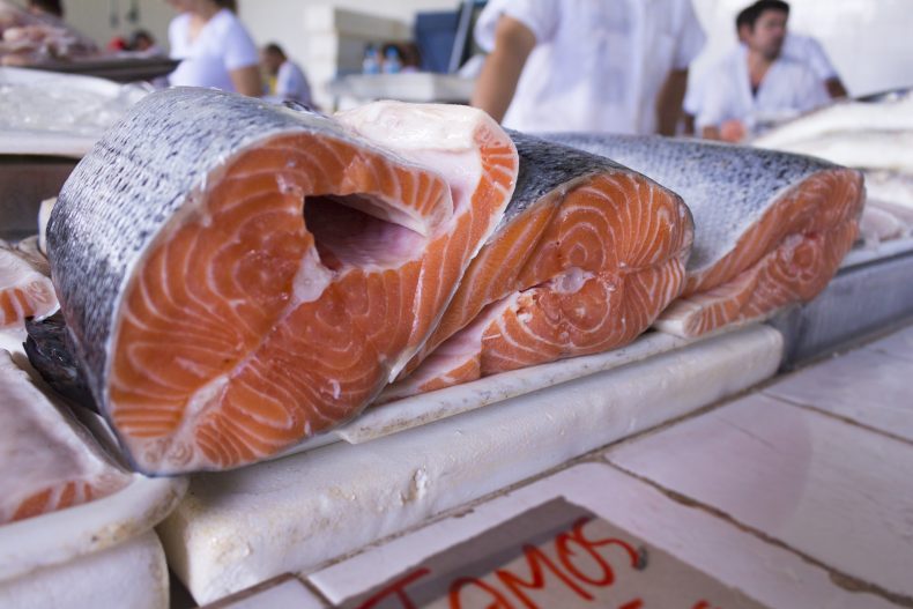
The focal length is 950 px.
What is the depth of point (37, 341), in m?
0.50
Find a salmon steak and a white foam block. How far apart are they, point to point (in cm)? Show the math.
Salmon steak: at (265, 265), depth: about 43.3 cm
White foam block: at (437, 465), depth: about 49.9 cm
Offset across the image: about 12.9 cm
Depth offset = 49.9 - 43.3 = 6.6 cm
Total distance = sqrt(offset across the image^2 + depth offset^2) = sqrt(12.9^2 + 6.6^2) = 14.5 cm
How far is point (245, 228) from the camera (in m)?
0.42
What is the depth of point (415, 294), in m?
0.48
